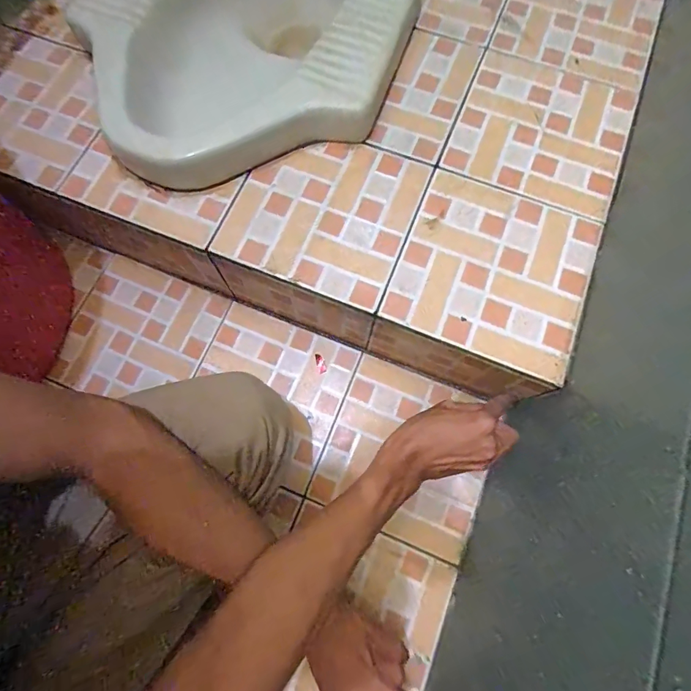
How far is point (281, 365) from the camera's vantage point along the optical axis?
1.838 feet

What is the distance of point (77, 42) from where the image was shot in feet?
1.750

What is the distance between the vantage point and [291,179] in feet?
1.517

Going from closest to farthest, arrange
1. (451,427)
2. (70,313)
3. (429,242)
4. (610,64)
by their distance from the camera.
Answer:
(451,427) → (429,242) → (610,64) → (70,313)

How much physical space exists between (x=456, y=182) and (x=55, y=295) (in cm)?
58.4

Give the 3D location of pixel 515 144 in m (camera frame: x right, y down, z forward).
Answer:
(0.203, -0.241, 0.484)

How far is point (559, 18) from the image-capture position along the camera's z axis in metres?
0.541

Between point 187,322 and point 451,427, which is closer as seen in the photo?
point 451,427

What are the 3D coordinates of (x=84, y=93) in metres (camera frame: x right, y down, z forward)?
(-0.342, -0.329, 0.511)

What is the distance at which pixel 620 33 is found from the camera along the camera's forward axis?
542mm

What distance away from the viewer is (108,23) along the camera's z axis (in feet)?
1.648

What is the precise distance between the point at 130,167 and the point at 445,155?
0.378 meters

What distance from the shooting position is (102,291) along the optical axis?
1.960 feet

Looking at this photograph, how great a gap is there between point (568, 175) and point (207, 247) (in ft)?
1.399

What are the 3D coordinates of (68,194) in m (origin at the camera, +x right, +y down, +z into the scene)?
(-0.334, -0.182, 0.475)

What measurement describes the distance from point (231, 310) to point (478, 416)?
0.359 metres

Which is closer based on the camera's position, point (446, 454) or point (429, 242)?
point (446, 454)

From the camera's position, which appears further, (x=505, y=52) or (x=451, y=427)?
(x=505, y=52)

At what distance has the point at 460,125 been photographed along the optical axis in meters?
0.491

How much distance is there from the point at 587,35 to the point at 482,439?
555 mm

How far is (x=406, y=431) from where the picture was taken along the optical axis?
16.43 inches

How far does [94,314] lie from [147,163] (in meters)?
0.249

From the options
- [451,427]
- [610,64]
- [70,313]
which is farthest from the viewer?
[70,313]
